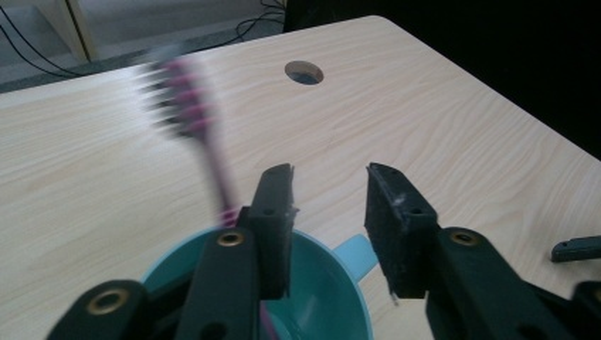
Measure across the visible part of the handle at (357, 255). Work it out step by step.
Real size ≈ 1.6 cm
Edges: (347, 241), (369, 270)
Size in pixels = √((369 - 347)² + (270 - 241)²) = 36 px
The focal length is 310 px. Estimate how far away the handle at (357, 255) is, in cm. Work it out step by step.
Depth = focal length × real size / size in pixels = 310 × 1.6 / 36 = 13.8 cm
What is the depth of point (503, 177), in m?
0.34
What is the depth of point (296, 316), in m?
0.18
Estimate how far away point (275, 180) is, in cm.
9.4
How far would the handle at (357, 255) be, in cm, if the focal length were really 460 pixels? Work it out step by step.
Depth = focal length × real size / size in pixels = 460 × 1.6 / 36 = 20.4 cm
